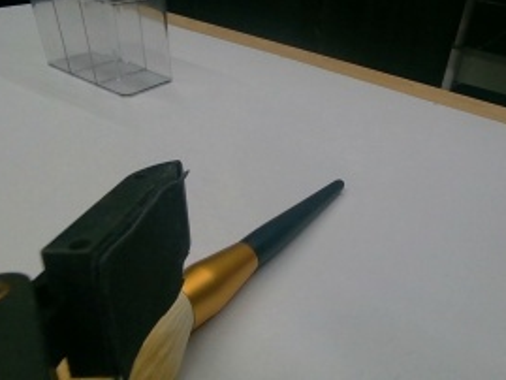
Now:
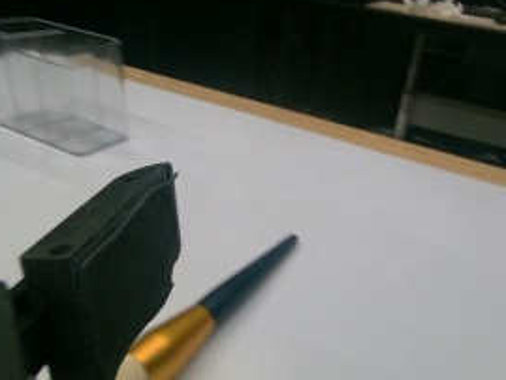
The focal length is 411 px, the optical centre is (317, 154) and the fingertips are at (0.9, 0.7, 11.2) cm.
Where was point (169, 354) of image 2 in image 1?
[212, 288]
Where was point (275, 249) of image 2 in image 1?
[321, 193]
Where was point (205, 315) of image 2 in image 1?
[249, 253]
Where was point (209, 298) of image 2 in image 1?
[254, 236]
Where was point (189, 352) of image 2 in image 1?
[232, 289]
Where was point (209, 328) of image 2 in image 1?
[252, 266]
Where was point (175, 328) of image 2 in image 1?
[220, 263]
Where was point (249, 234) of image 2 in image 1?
[294, 177]
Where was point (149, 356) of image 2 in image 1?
[194, 289]
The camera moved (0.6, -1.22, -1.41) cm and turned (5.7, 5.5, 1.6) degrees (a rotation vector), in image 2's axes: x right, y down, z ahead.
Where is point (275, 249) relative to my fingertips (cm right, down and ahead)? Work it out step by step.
In image 1: (321, 193)
Lens distortion: small
With the camera's turn undone = (321, 193) rotated by (-5.7, -5.5, -1.6) degrees = (283, 235)
Disparity in y = 235 - 249 = -14 px
Pixels from centre = 235 - 154 = 81 px
Depth = (focal length * move down - pixels from centre * move ahead) / disparity = (411 * (-1.22) - 81 * (-1.41)) / (-14) = (-501.42 - (-114.21)) / (-14) = -387.21 / (-14) = 27.7 cm
Right of the camera = (x - centre x) * depth / focal length = (275 - 317) * 27.7 / 411 = -2.8 cm
Down from the camera = (y - centre y) * depth / focal length = (249 - 154) * 27.7 / 411 = 6.4 cm
Offset = (right, down, depth) - fingertips = (-2.8, 6.4, 27.7) - (0.9, 0.7, 11.2) = (-3.7, 5.7, 16.5) cm
If I closed now, would that point be between the fingertips? no
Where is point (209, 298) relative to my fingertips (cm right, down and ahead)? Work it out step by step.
In image 1: (254, 236)
Lens distortion: small
With the camera's turn undone = (254, 236) rotated by (-5.7, -5.5, -1.6) degrees = (214, 284)
Disparity in y = 284 - 298 = -14 px
Pixels from centre = 284 - 154 = 130 px
Depth = (focal length * move down - pixels from centre * move ahead) / disparity = (411 * (-1.22) - 130 * (-1.41)) / (-14) = (-501.42 - (-183.3)) / (-14) = -318.12 / (-14) = 22.7 cm
Right of the camera = (x - centre x) * depth / focal length = (209 - 317) * 22.7 / 411 = -6.0 cm
Down from the camera = (y - centre y) * depth / focal length = (298 - 154) * 22.7 / 411 = 8.0 cm
Offset = (right, down, depth) - fingertips = (-6.0, 8.0, 22.7) - (0.9, 0.7, 11.2) = (-6.9, 7.3, 11.5) cm
If I closed now, would that point be between the fingertips? no
